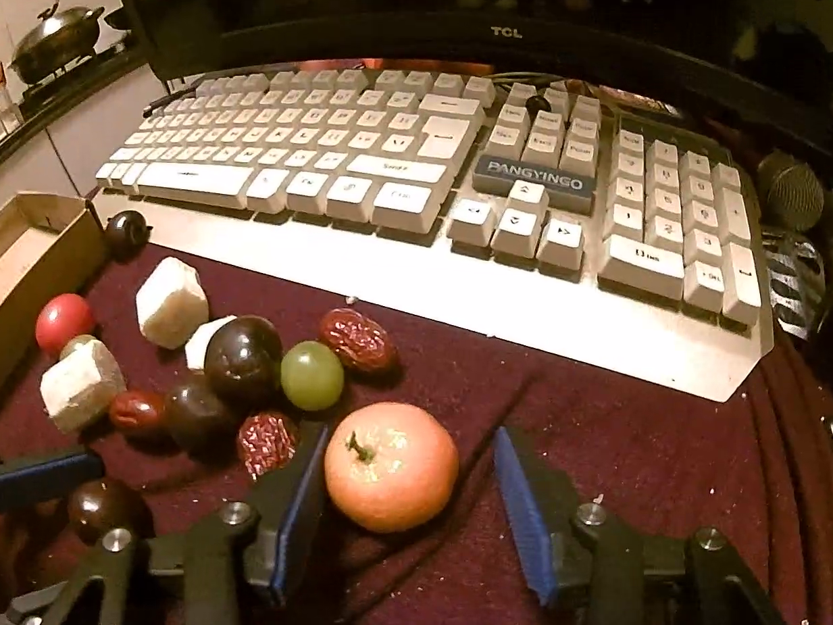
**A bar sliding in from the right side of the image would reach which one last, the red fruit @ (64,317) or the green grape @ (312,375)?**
the red fruit

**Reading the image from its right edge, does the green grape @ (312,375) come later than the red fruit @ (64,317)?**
no

